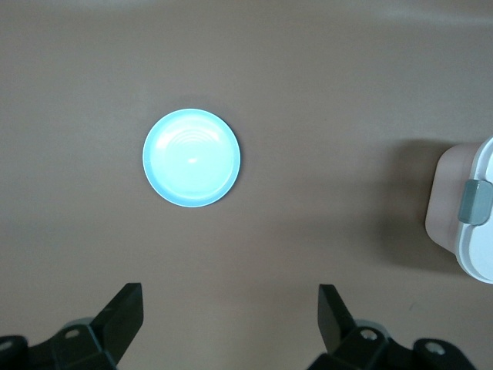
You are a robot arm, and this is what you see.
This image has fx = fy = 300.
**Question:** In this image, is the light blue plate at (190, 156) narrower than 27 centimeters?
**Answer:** Yes.

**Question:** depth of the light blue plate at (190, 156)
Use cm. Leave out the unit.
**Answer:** 57.3

